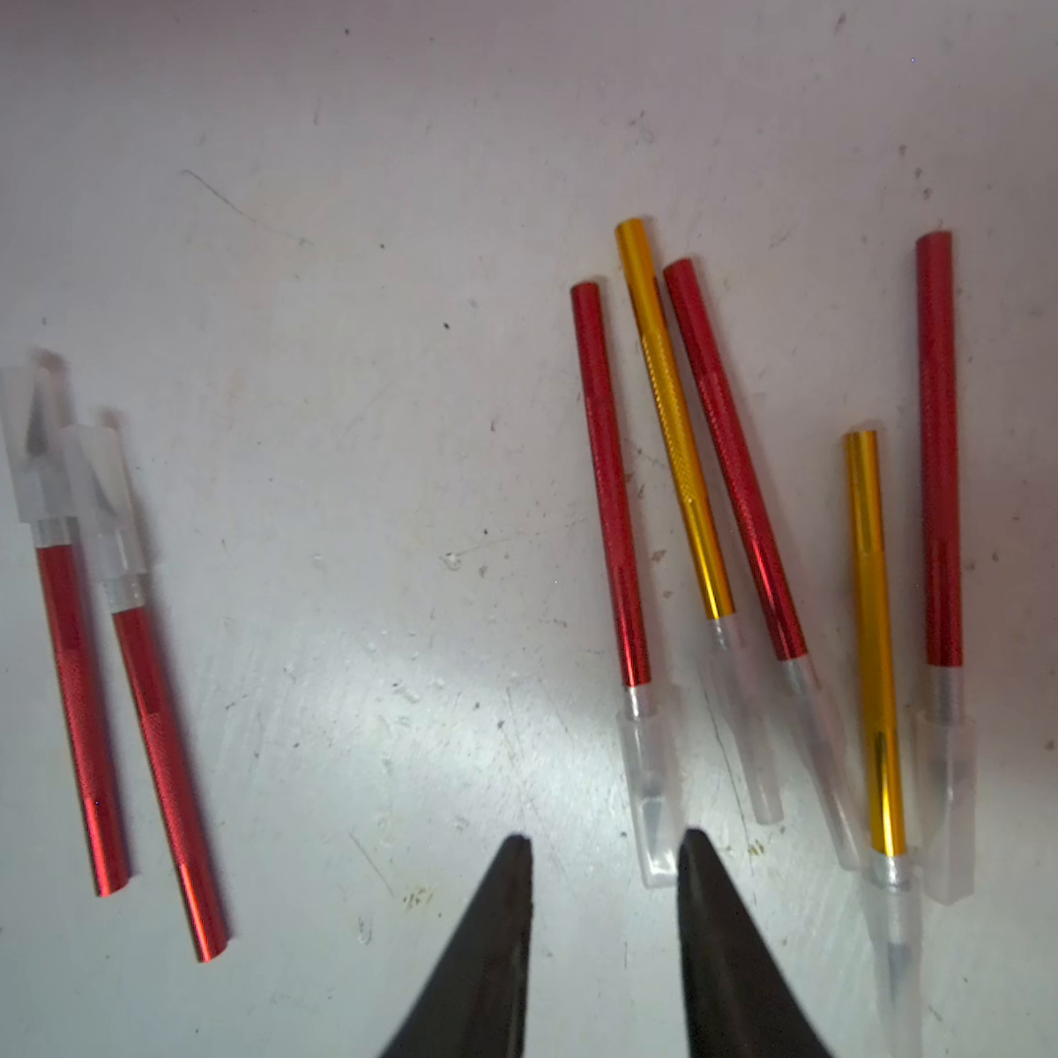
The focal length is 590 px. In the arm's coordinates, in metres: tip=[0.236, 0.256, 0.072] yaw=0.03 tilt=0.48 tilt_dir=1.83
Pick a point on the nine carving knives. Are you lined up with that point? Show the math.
Nine carving knives: pixel (746, 512)
Spot straight below the gripper: (640, 735)
Offset right in the image ≈ 0.026 m
Offset up in the image ≈ 0.055 m
Image right, in the arm's axes = (cos(yaw), sin(yaw)) = (cos(0.03), sin(0.03)) = (1.000, 0.030)
Image up, in the arm's axes = (-sin(yaw), cos(yaw)) = (-0.030, 1.000)
Move = offset right · image right + offset up · image up = 0.026 · (1.000, 0.030) + 0.055 · (-0.030, 1.000) = (0.024, 0.056) m
Target = tip + move = (0.236, 0.256) + (0.024, 0.056) = (0.260, 0.312) m
Length of the move = √(0.024² + 0.056²) = 0.061 m
Lined up (within 0.02 m)? 0.061 ≥ 0.02, so no
